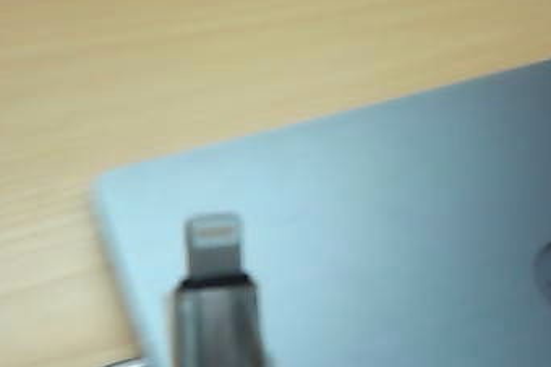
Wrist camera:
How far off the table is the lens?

23.1 centimetres

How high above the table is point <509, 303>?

2.0 centimetres

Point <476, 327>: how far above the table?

2.0 centimetres

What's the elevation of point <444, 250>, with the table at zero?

2.0 centimetres

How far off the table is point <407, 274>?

2.0 centimetres

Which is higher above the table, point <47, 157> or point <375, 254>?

Point <375, 254>

